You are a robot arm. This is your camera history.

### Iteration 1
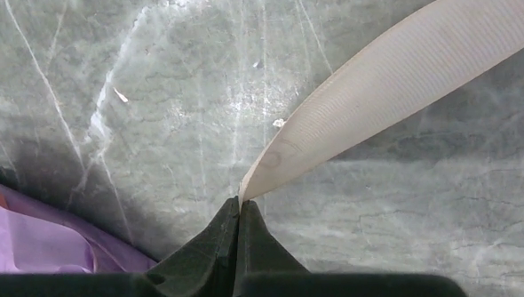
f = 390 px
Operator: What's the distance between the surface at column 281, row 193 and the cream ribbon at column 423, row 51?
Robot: 87 millimetres

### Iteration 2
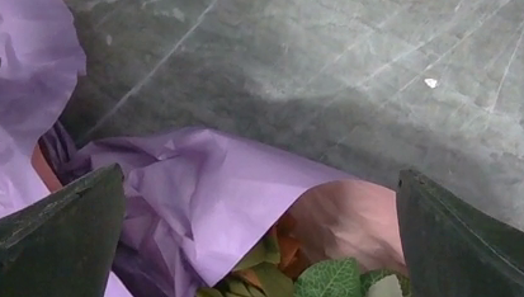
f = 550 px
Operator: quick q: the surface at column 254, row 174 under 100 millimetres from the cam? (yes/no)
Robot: No
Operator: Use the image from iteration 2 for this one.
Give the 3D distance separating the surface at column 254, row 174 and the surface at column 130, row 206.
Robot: 98 millimetres
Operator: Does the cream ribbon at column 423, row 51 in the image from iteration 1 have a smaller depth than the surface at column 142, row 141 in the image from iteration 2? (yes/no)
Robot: Yes

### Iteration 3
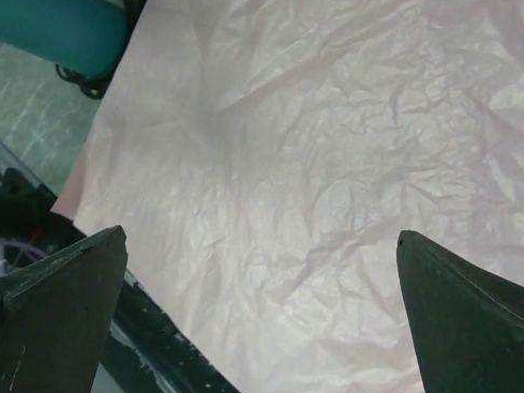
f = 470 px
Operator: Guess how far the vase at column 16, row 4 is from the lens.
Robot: 480 millimetres
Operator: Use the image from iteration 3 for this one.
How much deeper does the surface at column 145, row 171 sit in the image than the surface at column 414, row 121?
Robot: 162 millimetres
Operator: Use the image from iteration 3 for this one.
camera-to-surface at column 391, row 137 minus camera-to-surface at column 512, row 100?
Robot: 52 millimetres
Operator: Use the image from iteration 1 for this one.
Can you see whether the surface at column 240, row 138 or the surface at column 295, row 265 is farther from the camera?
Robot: The surface at column 240, row 138
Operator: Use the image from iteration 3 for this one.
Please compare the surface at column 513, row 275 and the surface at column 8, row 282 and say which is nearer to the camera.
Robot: The surface at column 8, row 282
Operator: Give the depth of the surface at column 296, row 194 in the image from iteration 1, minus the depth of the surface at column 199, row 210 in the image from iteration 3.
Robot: -330 millimetres
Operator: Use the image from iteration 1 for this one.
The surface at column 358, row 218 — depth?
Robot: 160 millimetres
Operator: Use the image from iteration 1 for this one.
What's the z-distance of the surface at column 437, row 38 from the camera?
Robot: 103 millimetres
